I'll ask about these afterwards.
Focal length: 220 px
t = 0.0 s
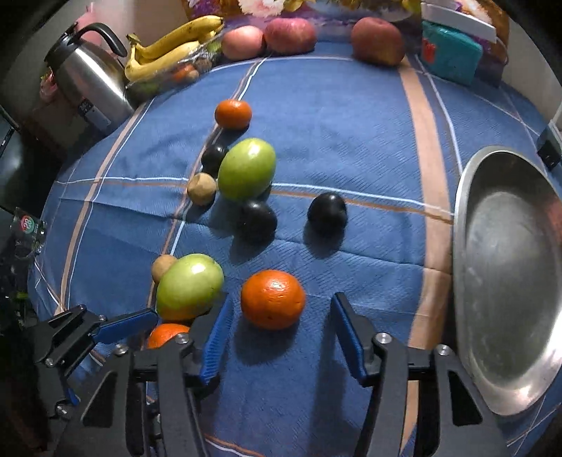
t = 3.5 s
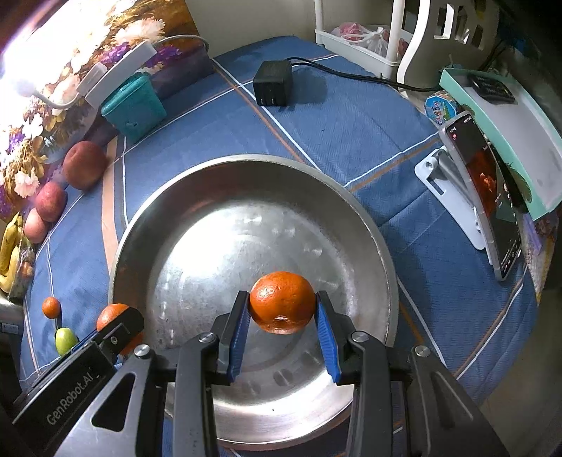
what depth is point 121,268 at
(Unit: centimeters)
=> 15.7 cm
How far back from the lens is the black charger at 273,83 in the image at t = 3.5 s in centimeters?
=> 19.3 cm
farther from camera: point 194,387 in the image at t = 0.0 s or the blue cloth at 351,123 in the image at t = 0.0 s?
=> the blue cloth at 351,123 in the image at t = 0.0 s
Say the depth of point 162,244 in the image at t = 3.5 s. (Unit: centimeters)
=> 18.3 cm
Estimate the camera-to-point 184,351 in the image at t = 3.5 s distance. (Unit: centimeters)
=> 6.6 cm
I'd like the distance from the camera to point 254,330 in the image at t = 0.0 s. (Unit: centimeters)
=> 13.5 cm
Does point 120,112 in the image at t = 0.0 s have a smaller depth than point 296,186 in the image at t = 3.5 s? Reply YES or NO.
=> NO
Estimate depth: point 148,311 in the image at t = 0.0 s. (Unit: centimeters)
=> 14.1 cm
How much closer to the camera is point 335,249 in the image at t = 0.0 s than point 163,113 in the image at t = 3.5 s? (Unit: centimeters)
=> 10.6 cm
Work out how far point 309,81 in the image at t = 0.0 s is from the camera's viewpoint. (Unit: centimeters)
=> 19.8 cm
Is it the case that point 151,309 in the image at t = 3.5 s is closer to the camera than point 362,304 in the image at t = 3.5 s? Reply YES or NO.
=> NO
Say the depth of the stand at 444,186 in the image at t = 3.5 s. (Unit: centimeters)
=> 17.1 cm
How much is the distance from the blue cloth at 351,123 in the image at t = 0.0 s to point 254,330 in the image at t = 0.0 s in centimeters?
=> 18.7 cm
